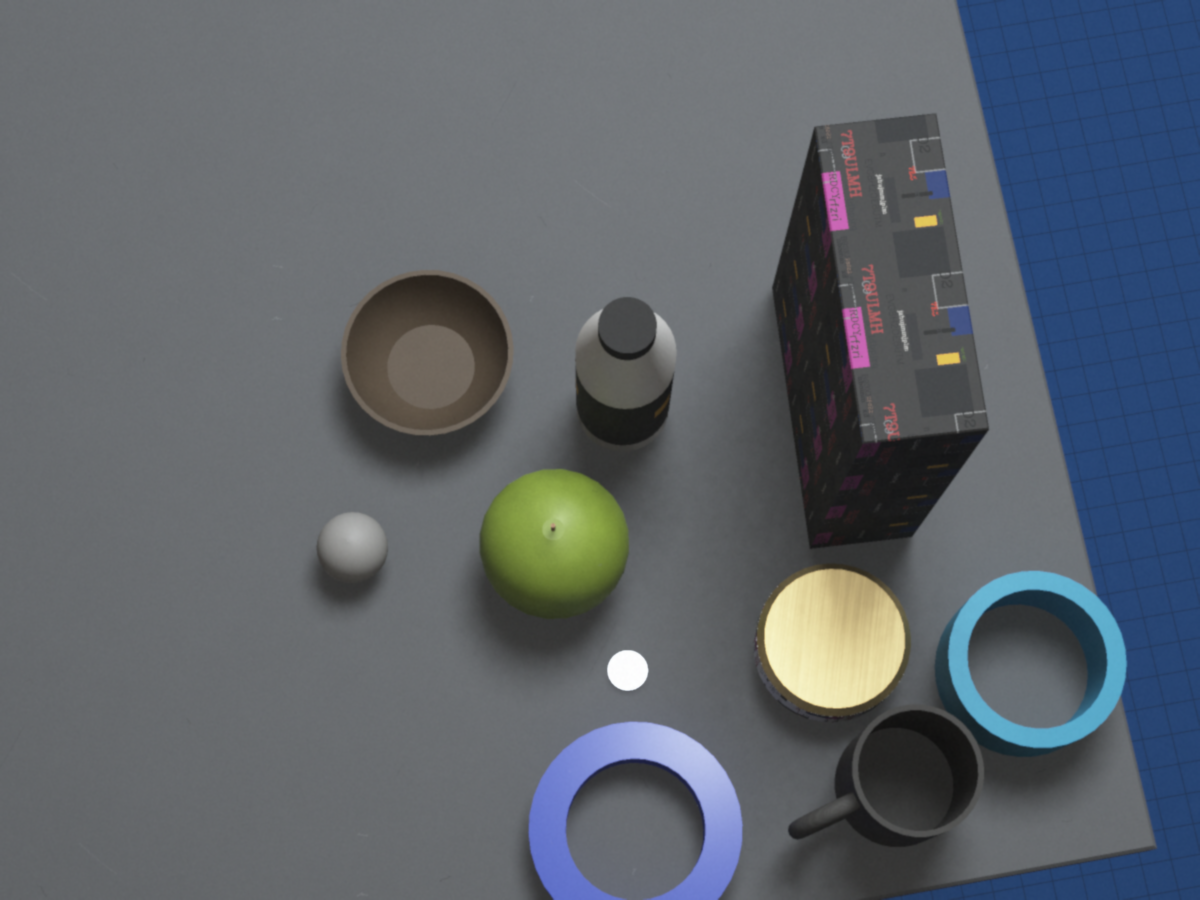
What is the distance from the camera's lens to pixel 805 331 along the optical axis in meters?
1.147

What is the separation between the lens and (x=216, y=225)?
4.196 feet

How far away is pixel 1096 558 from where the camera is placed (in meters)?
2.194

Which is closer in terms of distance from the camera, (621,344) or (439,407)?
(621,344)

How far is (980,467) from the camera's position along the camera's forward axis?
49.05 inches

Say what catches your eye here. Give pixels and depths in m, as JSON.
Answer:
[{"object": "ball", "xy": [352, 547], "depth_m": 1.192}, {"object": "box", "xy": [876, 332], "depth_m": 1.008}]

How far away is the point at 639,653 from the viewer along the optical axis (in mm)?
1218

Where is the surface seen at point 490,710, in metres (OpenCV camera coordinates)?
(-0.061, 0.146, 1.210)

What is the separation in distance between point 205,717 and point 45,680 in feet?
0.305

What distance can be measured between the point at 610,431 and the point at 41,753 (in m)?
0.364

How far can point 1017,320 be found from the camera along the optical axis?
4.158 ft

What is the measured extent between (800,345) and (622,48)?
24.9 centimetres

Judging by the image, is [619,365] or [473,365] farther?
[473,365]

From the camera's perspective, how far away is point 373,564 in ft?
3.937

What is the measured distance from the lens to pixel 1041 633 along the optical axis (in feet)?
4.011

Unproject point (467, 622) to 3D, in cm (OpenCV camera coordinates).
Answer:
(-7.5, 9.8, 122.2)

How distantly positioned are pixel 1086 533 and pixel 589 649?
1102mm

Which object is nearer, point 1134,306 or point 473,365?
point 473,365
